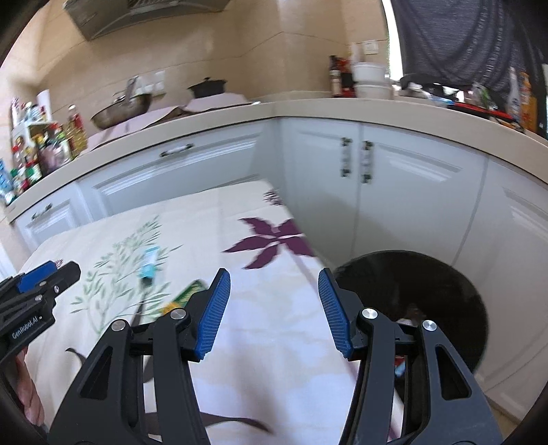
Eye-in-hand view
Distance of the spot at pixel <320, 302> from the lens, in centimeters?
approx. 18.5 cm

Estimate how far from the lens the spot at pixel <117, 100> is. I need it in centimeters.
approx. 60.6 cm

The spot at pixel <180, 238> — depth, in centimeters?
approx. 30.5 cm

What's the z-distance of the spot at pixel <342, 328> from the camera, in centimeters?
approx. 7.4 cm

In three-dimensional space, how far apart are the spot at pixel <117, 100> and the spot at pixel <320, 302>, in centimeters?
approx. 102.4 cm

